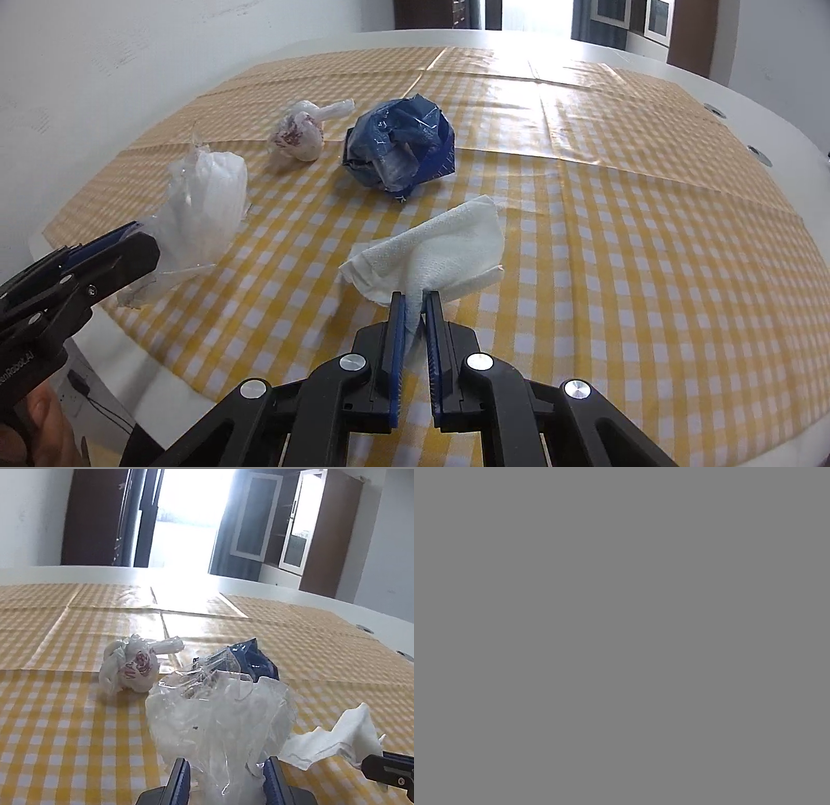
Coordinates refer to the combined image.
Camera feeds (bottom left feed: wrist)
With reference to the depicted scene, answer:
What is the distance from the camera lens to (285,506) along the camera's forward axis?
9.301 ft

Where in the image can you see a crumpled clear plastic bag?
(221, 729)

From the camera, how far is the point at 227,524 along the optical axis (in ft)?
10.122

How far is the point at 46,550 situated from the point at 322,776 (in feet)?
6.775

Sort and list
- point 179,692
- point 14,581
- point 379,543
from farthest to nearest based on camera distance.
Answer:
point 379,543
point 14,581
point 179,692

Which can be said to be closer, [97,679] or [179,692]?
[179,692]

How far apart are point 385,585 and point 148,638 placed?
259.5 cm

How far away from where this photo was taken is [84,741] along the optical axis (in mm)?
210

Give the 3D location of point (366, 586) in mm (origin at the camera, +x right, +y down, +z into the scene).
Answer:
(1377, -499, 2312)

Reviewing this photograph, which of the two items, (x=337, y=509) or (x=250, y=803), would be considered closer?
(x=250, y=803)

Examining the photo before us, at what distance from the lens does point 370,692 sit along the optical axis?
39.0 cm

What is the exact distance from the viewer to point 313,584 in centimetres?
252.3

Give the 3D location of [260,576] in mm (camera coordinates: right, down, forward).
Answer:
(558, -673, 3124)

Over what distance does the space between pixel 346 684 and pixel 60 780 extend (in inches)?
15.41

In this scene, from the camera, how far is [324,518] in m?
2.341

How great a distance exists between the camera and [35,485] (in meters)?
1.302

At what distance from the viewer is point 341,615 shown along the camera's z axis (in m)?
0.946

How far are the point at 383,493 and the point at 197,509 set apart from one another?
1925 millimetres
